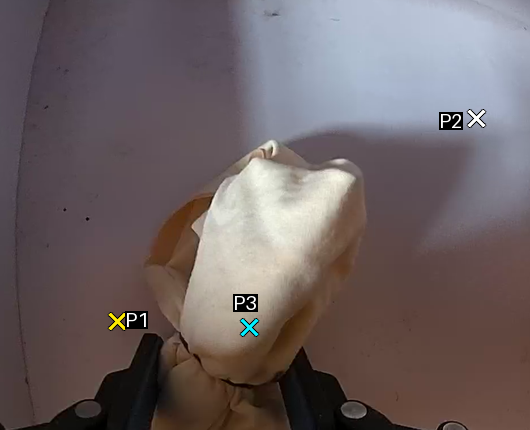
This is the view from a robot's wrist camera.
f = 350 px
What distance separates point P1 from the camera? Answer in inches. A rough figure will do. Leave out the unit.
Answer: 6
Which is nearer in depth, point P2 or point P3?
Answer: point P3
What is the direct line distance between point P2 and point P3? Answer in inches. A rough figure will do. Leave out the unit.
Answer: 8
